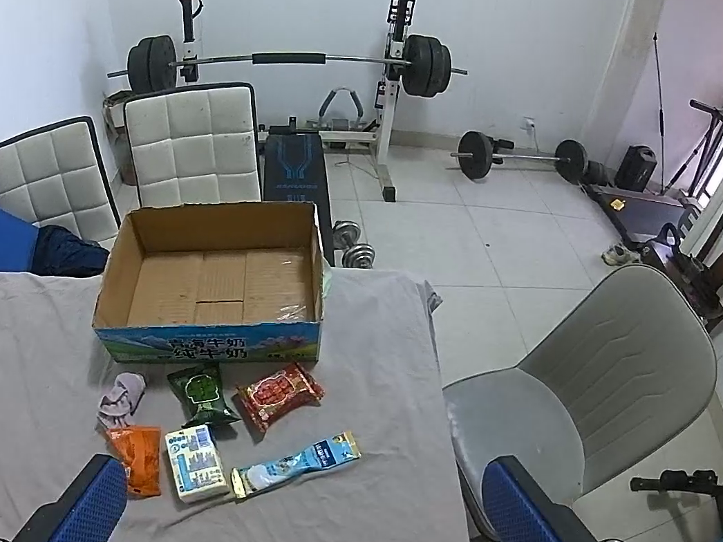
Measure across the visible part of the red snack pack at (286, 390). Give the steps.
Actual size: about 10.8 cm
Edges: (244, 414), (311, 376)
Size in pixels = sqrt((311 - 244)^2 + (414 - 376)^2) = 77 px
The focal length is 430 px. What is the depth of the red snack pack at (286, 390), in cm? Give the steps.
Depth = focal length * actual size / size in pixels = 430 * 10.8 / 77 = 60.3 cm
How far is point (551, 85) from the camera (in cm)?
193.4
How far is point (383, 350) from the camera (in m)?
0.665
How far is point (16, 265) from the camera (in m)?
0.996
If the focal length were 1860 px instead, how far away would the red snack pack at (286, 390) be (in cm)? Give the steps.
Depth = focal length * actual size / size in pixels = 1860 * 10.8 / 77 = 260.9 cm
